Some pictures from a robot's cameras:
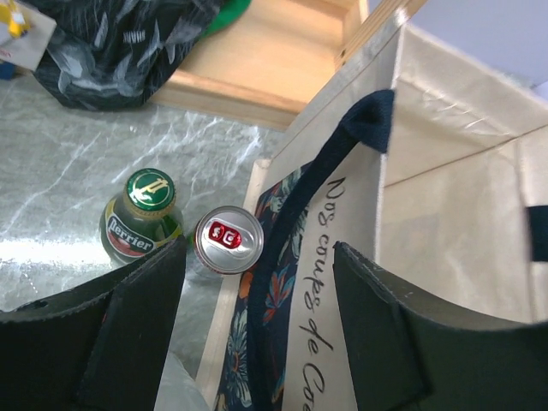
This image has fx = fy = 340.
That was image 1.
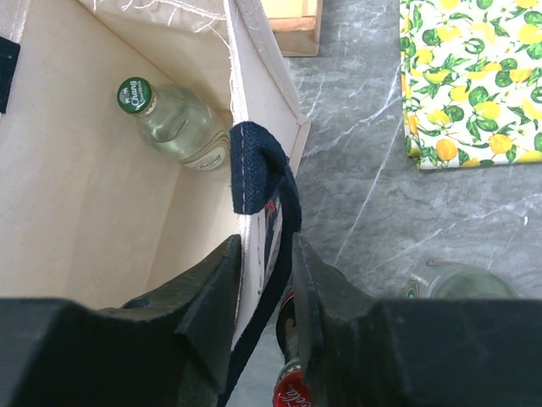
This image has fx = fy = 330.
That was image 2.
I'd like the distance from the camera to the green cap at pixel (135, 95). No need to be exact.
About 9 inches.
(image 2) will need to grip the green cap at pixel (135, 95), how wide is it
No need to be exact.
About 1 inch.
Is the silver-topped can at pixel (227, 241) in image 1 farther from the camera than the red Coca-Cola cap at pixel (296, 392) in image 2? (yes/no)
Yes.
